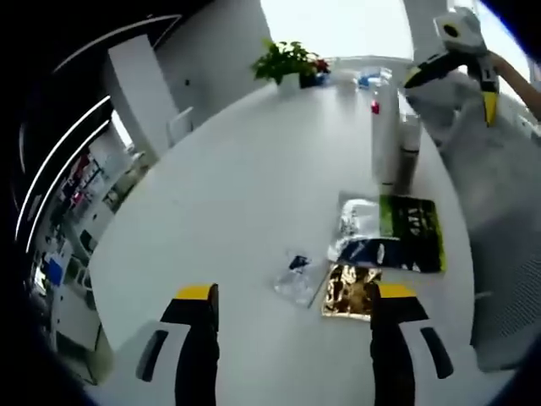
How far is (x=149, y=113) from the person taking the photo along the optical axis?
5.240 feet

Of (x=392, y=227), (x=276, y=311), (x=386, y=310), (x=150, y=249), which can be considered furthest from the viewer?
(x=150, y=249)

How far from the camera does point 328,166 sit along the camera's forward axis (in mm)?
333

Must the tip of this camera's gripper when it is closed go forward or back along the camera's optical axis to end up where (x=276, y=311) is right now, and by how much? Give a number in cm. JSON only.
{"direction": "forward", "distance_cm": 5.9}

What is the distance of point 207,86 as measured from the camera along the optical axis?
82.31 inches

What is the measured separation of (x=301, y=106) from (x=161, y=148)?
7.510 ft

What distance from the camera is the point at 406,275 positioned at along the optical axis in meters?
0.166

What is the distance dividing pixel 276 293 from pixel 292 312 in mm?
32

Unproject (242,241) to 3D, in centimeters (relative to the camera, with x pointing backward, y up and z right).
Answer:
(-26.7, -5.0, -7.1)

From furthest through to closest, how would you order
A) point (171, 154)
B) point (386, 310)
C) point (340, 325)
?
1. point (171, 154)
2. point (340, 325)
3. point (386, 310)

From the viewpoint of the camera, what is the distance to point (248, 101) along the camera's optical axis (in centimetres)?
105.5

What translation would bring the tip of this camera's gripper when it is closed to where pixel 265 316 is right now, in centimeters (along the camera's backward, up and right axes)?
(-5.8, -7.6, -2.5)

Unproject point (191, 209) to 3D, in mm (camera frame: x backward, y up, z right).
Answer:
(-361, -2, -217)

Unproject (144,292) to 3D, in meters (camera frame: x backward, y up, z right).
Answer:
(-0.237, -0.163, -0.280)

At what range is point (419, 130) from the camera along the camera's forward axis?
16.7 centimetres

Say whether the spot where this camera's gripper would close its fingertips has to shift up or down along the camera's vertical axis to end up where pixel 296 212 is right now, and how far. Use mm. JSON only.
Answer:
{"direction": "up", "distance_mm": 44}

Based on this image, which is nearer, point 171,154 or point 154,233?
point 154,233

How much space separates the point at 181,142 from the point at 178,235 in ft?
2.576

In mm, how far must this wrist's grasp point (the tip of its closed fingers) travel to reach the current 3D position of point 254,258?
127

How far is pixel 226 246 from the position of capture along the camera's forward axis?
26.8 cm

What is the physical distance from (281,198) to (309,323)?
20.3 cm

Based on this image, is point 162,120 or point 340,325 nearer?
point 340,325

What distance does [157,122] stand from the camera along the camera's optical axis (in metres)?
1.778

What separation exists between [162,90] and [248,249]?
110.64 inches

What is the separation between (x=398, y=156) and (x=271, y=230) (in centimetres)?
20.7

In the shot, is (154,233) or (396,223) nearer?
(396,223)

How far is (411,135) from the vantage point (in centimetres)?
17.1
